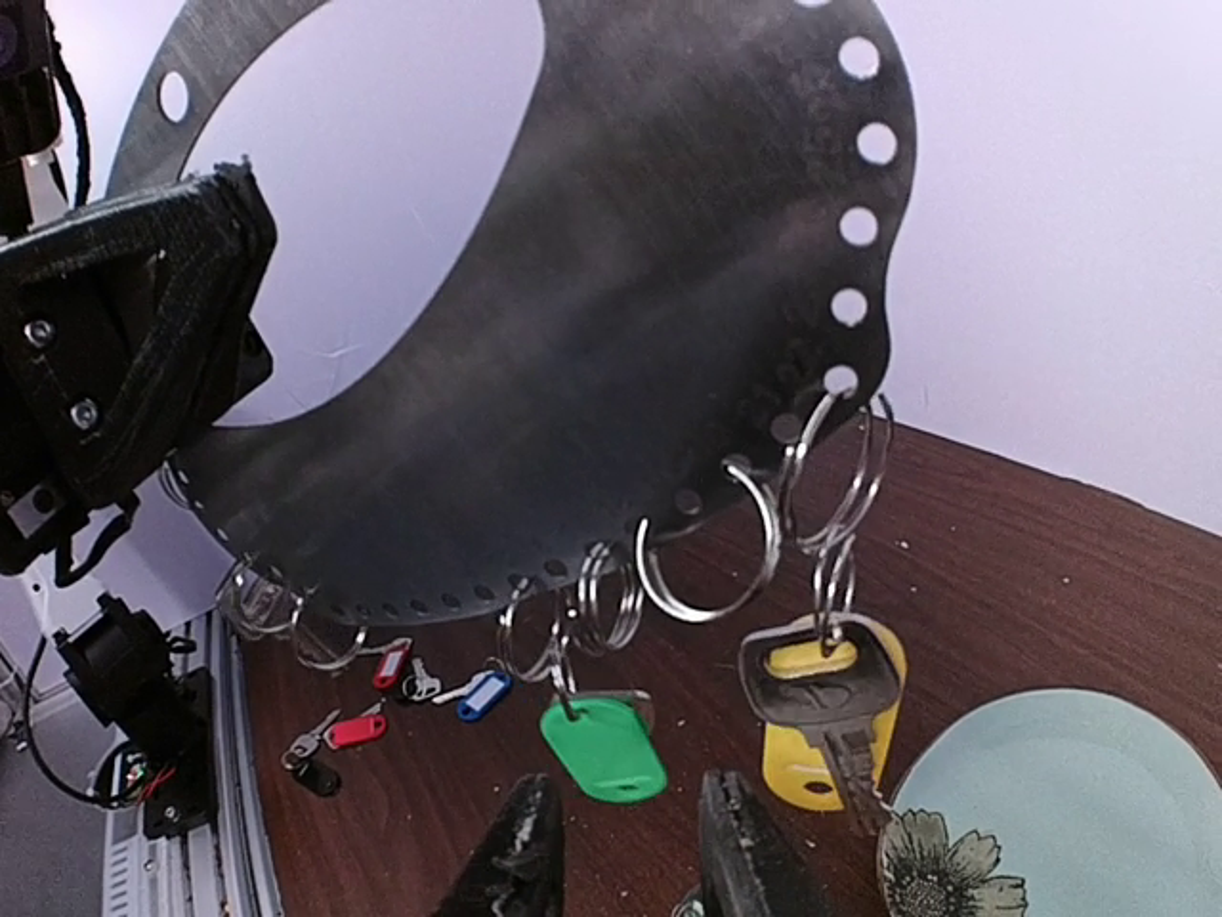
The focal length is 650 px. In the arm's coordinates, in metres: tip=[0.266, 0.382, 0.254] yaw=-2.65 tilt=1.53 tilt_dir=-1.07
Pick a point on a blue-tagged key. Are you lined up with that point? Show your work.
Blue-tagged key: at (493, 686)
Spot straight below the gripper: below the picture
Offset right in the picture ≈ -0.149 m
Offset up in the picture ≈ 0.271 m
Picture right, in the arm's axes = (cos(yaw), sin(yaw)) = (cos(-2.65), sin(-2.65)) = (-0.882, -0.472)
Picture up, in the arm's axes = (-sin(yaw), cos(yaw)) = (0.472, -0.882)
Move = offset right × picture right + offset up × picture up = -0.149 × (-0.882, -0.472) + 0.271 × (0.472, -0.882) = (0.259, -0.169) m
Target = tip + move = (0.266, 0.382) + (0.259, -0.169) = (0.525, 0.213) m
Distance to move = √(0.259² + (-0.169)²) = 0.309 m
Lined up (within 0.02 m)? 0.309 ≥ 0.02, so no
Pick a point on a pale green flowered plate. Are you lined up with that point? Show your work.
Pale green flowered plate: at (1058, 803)
Spot straight below the gripper: below the picture
Offset right in the picture ≈ 0.182 m
Offset up in the picture ≈ 0.091 m
Picture right, in the arm's axes = (cos(yaw), sin(yaw)) = (cos(-2.65), sin(-2.65)) = (-0.882, -0.472)
Picture up, in the arm's axes = (-sin(yaw), cos(yaw)) = (0.472, -0.882)
Move = offset right × picture right + offset up × picture up = 0.182 × (-0.882, -0.472) + 0.091 × (0.472, -0.882) = (-0.118, -0.166) m
Target = tip + move = (0.266, 0.382) + (-0.118, -0.166) = (0.148, 0.216) m
Distance to move = √((-0.118)² + (-0.166)²) = 0.204 m
Lined up (within 0.02 m)? 0.204 ≥ 0.02, so no
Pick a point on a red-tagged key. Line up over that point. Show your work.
Red-tagged key: at (392, 667)
Spot straight below the gripper: below the picture
Offset right in the picture ≈ -0.242 m
Offset up in the picture ≈ 0.302 m
Picture right, in the arm's axes = (cos(yaw), sin(yaw)) = (cos(-2.65), sin(-2.65)) = (-0.882, -0.472)
Picture up, in the arm's axes = (-sin(yaw), cos(yaw)) = (0.472, -0.882)
Move = offset right × picture right + offset up × picture up = -0.242 × (-0.882, -0.472) + 0.302 × (0.472, -0.882) = (0.356, -0.152) m
Target = tip + move = (0.266, 0.382) + (0.356, -0.152) = (0.622, 0.230) m
Distance to move = √(0.356² + (-0.152)²) = 0.387 m
Already lined up (within 0.02 m)? 0.387 ≥ 0.02, so no
